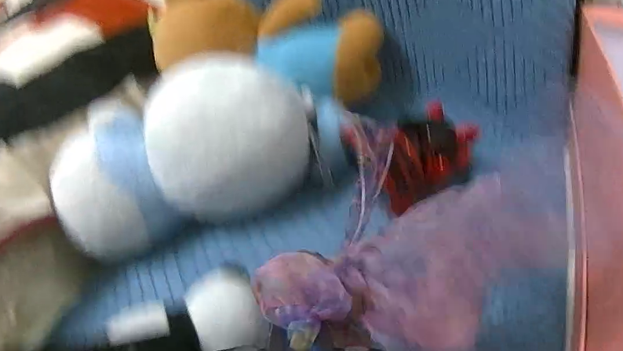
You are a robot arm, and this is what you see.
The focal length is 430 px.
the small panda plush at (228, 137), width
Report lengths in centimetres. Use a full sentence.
The small panda plush at (228, 137) is roughly 12.8 centimetres across.

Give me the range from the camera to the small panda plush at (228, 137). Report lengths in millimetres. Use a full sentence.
The z-distance from the camera to the small panda plush at (228, 137) is 290 millimetres.

